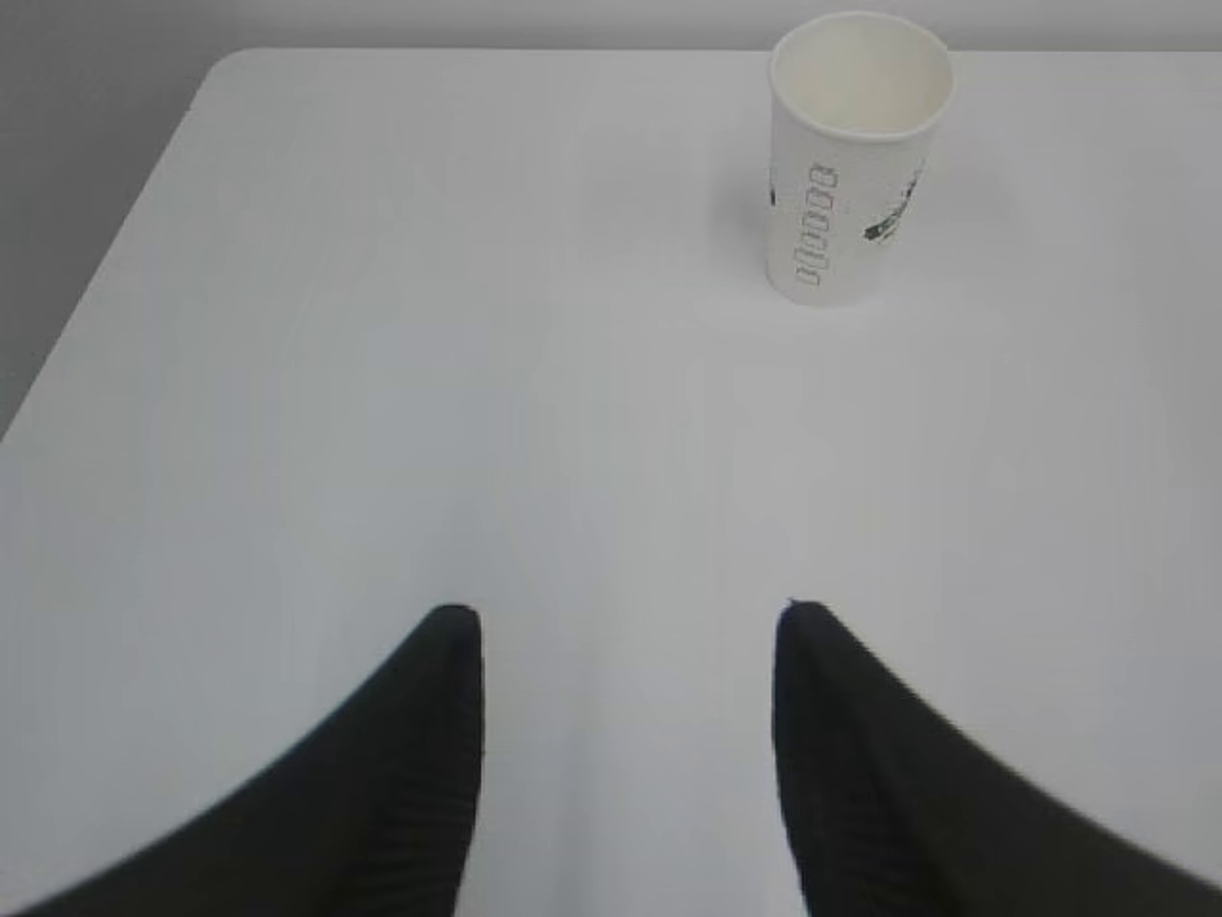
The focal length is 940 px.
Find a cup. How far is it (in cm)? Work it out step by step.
Location: (854, 151)
Endpoints: (771, 157), (926, 159)
Size in pixels = √((926 - 771)² + (159 - 157)²) = 155 px
True size ≈ 6.7 cm
Distance = focal length · true size / size in pixels = 940 · 6.7 / 155 = 40.6 cm
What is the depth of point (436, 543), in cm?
40.5
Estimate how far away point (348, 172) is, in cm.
56.3
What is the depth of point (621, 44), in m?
0.657
